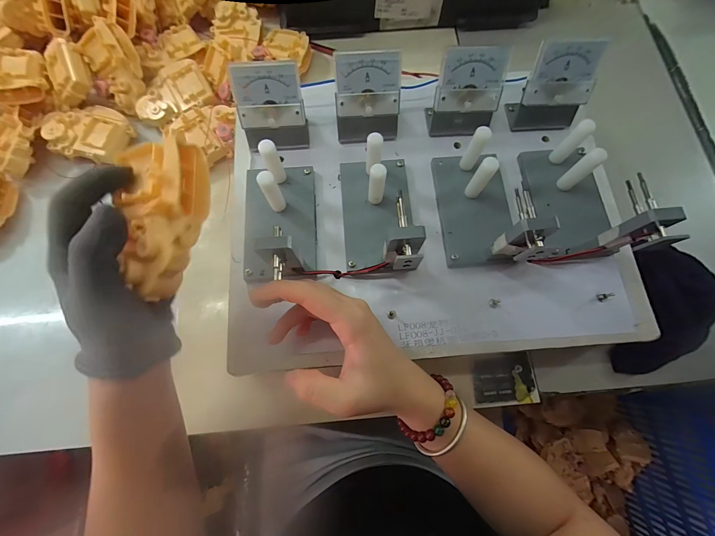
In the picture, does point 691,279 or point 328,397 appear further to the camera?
point 691,279

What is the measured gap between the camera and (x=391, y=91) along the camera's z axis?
304 millimetres

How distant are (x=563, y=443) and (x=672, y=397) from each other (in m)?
0.267

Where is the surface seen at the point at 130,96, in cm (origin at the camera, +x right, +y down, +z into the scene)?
(-29.9, -22.6, 40.6)

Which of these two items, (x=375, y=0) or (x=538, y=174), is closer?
(x=538, y=174)

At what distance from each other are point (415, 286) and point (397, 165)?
13.1 cm

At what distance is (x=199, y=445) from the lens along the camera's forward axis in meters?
0.384

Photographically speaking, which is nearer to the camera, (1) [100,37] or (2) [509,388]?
(2) [509,388]

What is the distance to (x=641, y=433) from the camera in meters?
0.816

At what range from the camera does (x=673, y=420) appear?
0.750m

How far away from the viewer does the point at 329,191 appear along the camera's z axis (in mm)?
330

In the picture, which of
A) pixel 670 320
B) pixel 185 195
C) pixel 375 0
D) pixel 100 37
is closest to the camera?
pixel 185 195

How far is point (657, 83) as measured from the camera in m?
0.473

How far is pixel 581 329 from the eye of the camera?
28.7 cm

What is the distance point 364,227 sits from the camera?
305mm

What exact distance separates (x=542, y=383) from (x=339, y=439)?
0.278m

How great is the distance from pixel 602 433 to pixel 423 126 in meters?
0.940

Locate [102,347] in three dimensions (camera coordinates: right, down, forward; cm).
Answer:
(-15.5, 4.9, 18.8)

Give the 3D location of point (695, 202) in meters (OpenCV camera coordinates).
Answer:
(0.480, -0.094, 0.439)

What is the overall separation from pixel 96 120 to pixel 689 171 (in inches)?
31.08

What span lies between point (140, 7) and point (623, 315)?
2.260 ft

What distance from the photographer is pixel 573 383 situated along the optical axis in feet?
1.109

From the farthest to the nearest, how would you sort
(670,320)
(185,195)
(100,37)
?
1. (100,37)
2. (670,320)
3. (185,195)
